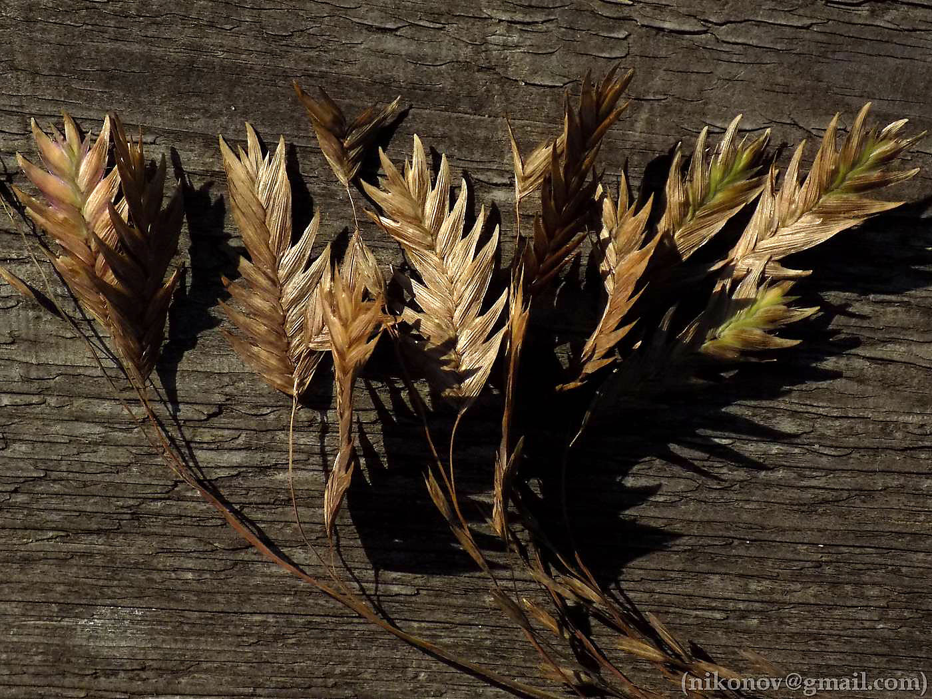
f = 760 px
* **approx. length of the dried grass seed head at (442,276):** 2.9 centimetres
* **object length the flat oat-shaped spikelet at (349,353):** 3.1 centimetres
